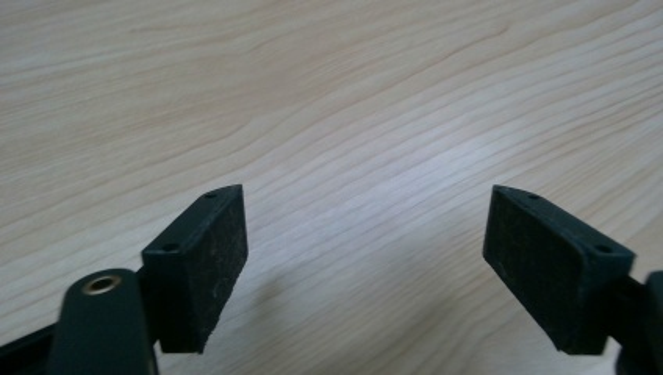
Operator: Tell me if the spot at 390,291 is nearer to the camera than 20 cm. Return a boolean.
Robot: true
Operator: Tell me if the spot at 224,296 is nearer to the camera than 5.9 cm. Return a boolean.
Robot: false
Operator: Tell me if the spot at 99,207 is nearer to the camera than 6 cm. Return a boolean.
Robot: false
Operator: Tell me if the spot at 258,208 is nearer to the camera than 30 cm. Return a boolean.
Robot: true
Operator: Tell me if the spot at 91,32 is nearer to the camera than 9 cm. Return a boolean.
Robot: false
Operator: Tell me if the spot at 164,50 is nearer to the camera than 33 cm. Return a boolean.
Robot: true
